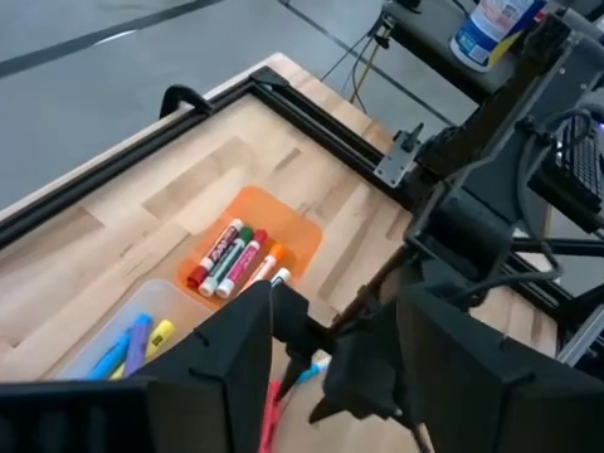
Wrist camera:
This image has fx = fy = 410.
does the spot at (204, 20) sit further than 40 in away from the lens yes
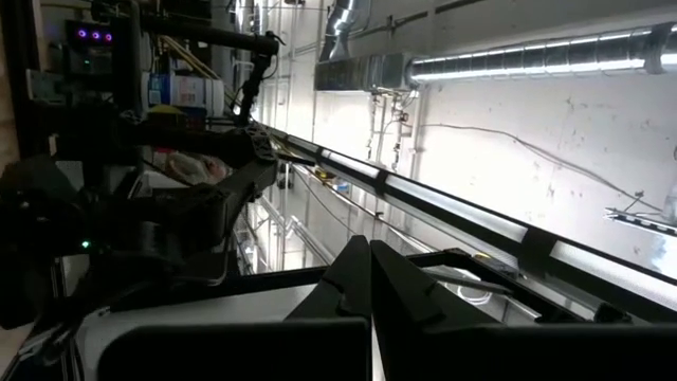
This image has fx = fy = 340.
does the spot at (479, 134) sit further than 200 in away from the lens no
